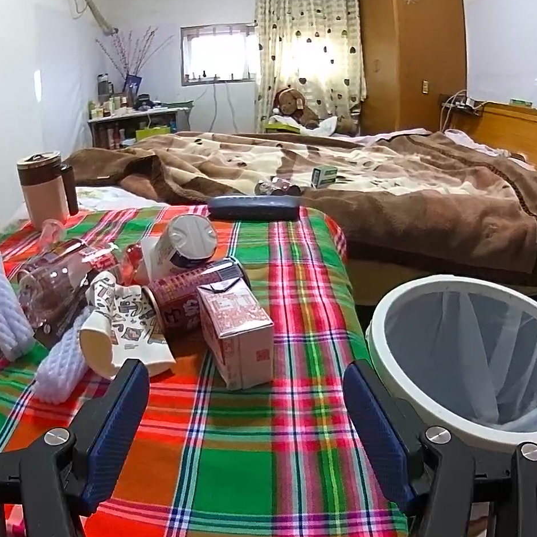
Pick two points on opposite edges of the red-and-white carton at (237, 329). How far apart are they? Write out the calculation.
True size: about 8.1 cm
Edges: (217, 282), (262, 383)
Size in pixels = sqrt((262 - 217)^2 + (383 - 282)^2) = 111 px
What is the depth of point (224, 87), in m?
2.574
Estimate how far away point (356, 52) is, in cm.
226.4
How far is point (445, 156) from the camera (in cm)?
135.6
